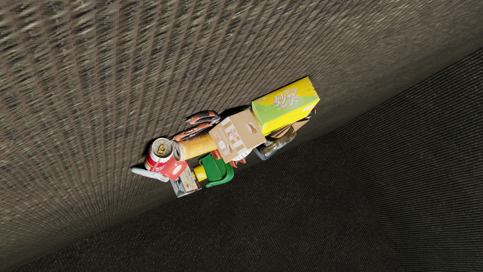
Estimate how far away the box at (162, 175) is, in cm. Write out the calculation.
Opposite edges: (136, 173), (186, 161)
Physical span: about 15.4 cm
Span in the image = sqrt((186 - 136)^2 + (173 - 161)^2) = 51 px
Focal length: about 350 px
Distance from the camera = focal length * physical span / span in the image = 350 * 15.4 / 51 = 105.7 cm
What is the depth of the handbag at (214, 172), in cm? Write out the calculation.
Opposite edges: (210, 153), (218, 185)
Physical span: about 12.6 cm
Span in the image = sqrt((218 - 210)^2 + (185 - 153)^2) = 33 px
Distance from the camera = focal length * physical span / span in the image = 350 * 12.6 / 33 = 133.6 cm
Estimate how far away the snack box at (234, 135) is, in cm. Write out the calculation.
Opposite edges: (215, 145), (257, 123)
Physical span: about 11.9 cm
Span in the image = sqrt((257 - 215)^2 + (145 - 123)^2) = 47 px
Distance from the camera = focal length * physical span / span in the image = 350 * 11.9 / 47 = 88.6 cm
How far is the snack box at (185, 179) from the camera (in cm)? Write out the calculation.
Opposite edges: (188, 163), (199, 189)
Physical span: about 10.5 cm
Span in the image = sqrt((199 - 188)^2 + (189 - 163)^2) = 28 px
Distance from the camera = focal length * physical span / span in the image = 350 * 10.5 / 28 = 131.2 cm
